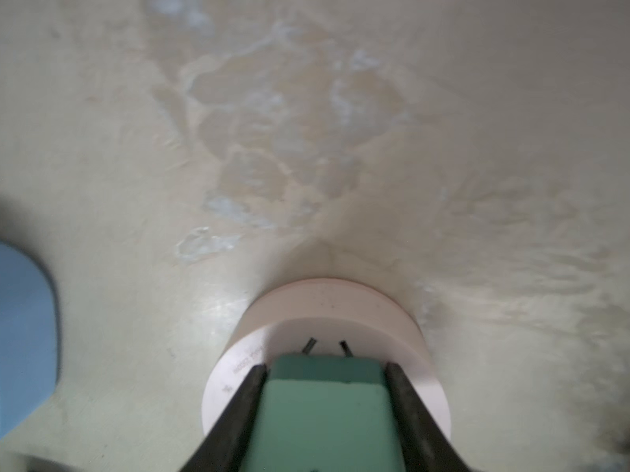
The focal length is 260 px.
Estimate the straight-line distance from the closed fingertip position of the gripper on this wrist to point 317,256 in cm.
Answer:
4.8

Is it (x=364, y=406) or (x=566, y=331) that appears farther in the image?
(x=566, y=331)

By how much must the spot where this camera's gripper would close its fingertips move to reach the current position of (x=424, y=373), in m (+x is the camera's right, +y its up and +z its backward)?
(0.037, 0.002, -0.002)

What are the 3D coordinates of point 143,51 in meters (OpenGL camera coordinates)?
(-0.065, 0.065, -0.103)

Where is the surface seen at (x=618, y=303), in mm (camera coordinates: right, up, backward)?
(129, -27, -108)

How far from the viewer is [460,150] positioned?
0.10 m

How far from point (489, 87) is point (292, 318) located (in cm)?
10.4

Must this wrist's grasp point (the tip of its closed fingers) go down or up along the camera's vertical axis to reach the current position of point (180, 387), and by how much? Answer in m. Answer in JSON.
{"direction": "down", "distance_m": 0.028}

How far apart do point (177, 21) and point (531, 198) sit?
0.15 m

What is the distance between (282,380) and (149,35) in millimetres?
124

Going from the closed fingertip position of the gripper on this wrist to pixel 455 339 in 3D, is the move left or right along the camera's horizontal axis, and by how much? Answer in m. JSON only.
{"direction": "right", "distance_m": 0.062}

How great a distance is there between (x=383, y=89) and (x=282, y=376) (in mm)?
99

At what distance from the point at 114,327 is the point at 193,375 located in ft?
0.15

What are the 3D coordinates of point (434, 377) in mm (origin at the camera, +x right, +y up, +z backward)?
(45, -50, -99)

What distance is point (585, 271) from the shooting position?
4.18 inches

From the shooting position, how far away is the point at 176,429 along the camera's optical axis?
16.1cm

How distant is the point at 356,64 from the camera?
95 mm

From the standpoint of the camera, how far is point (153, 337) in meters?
0.14

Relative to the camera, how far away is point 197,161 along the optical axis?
0.11 meters

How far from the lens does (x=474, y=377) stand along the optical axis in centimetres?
12.7

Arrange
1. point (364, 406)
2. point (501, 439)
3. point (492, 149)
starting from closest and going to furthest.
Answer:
point (364, 406) → point (492, 149) → point (501, 439)

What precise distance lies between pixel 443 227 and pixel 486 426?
0.10 m

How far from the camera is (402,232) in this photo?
111mm

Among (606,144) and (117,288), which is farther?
(117,288)

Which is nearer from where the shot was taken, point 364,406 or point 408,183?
point 364,406

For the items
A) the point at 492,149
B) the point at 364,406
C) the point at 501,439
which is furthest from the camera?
the point at 501,439

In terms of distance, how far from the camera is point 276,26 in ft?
0.31
